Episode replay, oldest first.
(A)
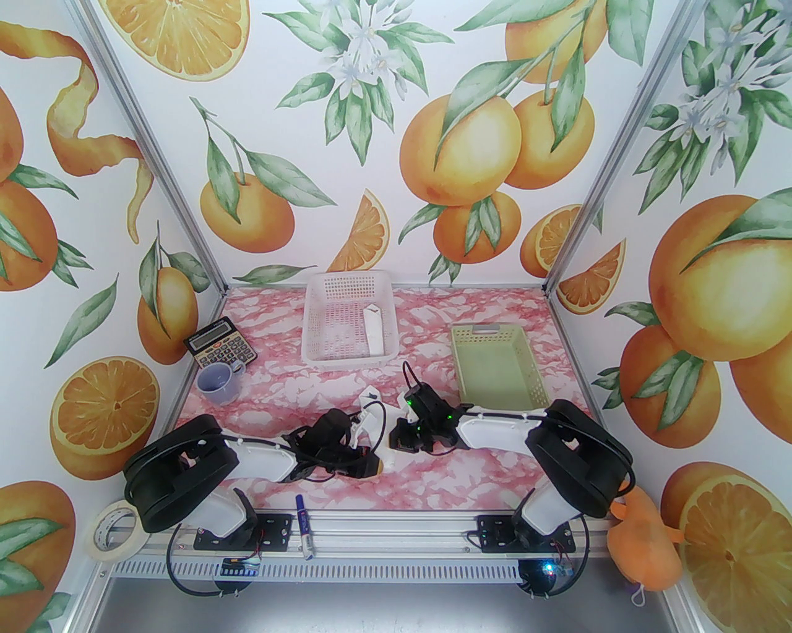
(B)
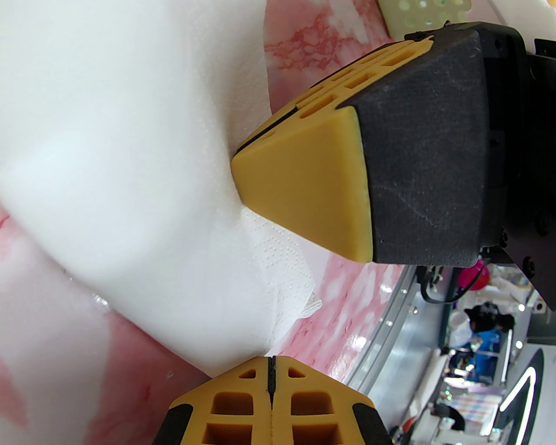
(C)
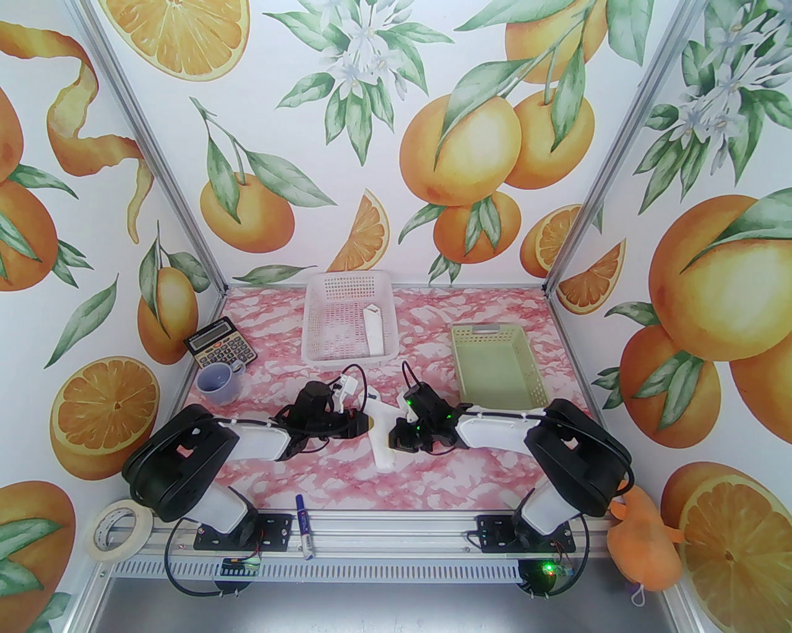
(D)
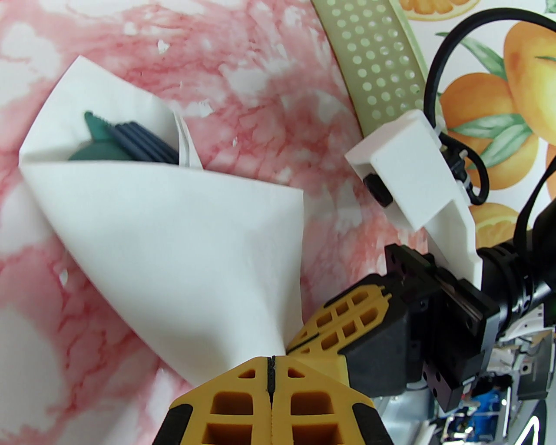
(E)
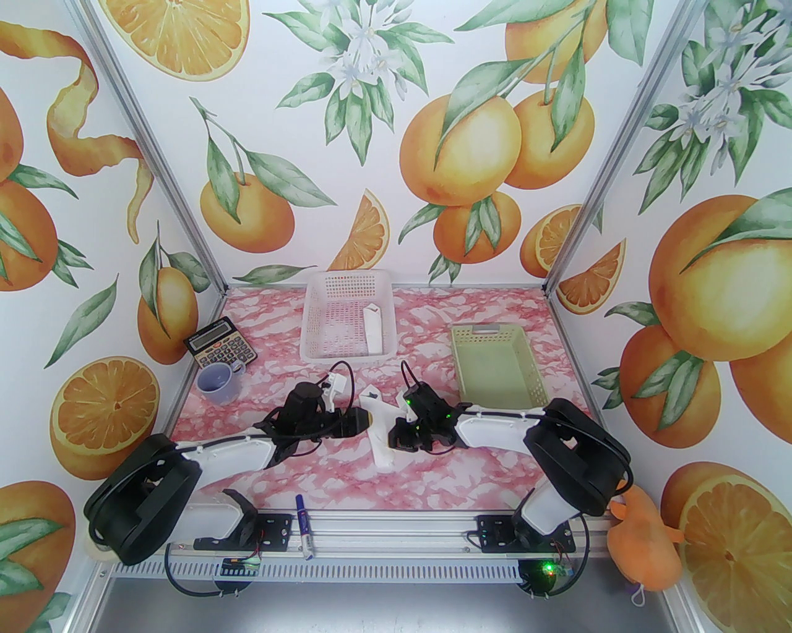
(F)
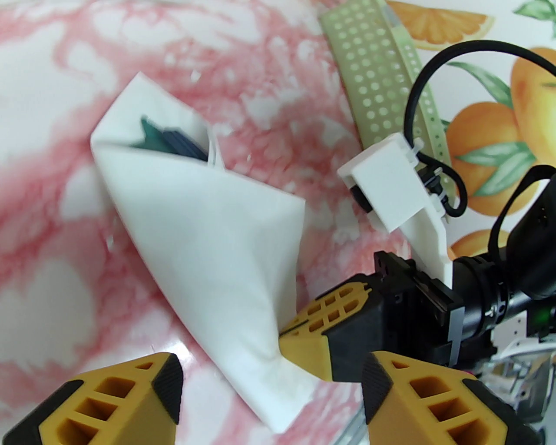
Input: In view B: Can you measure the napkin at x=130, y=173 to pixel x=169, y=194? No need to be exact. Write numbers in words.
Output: one centimetre
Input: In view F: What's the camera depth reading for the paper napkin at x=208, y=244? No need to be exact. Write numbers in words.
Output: fourteen centimetres
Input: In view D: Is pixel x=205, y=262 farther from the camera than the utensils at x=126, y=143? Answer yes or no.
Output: yes
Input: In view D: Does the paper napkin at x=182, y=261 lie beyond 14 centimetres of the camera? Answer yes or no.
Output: no
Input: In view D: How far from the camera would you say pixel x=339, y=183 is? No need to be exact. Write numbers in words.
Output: twenty-two centimetres
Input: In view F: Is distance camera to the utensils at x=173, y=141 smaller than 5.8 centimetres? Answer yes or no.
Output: no
